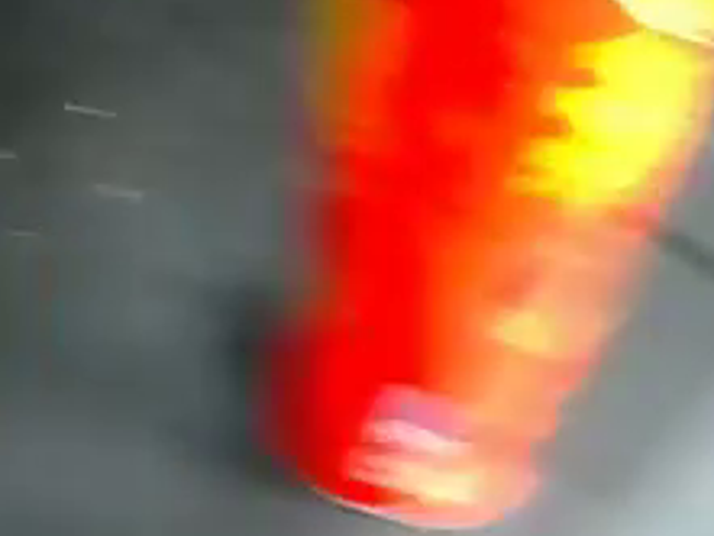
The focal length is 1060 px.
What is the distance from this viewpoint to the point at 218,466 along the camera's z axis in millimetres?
254

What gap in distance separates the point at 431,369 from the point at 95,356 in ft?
0.313

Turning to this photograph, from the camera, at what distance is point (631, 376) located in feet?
0.968

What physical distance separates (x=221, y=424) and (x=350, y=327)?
0.057 metres

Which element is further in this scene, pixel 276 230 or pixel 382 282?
pixel 276 230

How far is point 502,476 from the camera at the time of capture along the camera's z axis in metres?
0.266

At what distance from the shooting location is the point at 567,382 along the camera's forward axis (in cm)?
29.0

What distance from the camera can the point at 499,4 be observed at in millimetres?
168

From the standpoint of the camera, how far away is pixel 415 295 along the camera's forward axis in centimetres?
21.2

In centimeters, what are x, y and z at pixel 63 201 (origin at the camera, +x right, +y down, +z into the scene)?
(-8.1, -1.8, 28.9)

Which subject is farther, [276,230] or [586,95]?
[276,230]

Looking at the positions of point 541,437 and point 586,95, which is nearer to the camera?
point 586,95

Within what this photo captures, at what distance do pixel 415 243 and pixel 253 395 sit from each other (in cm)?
8.5

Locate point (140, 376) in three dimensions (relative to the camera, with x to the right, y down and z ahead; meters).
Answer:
(-0.056, 0.028, 0.269)

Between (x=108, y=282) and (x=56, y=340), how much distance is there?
0.025 m

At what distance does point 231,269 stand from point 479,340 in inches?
4.12

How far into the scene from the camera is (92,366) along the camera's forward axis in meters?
0.268

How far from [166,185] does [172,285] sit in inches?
1.49

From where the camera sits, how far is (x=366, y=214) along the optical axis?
0.674ft

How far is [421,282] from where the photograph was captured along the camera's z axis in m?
0.209

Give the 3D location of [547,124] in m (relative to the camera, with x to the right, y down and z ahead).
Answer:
(0.032, -0.024, 0.181)
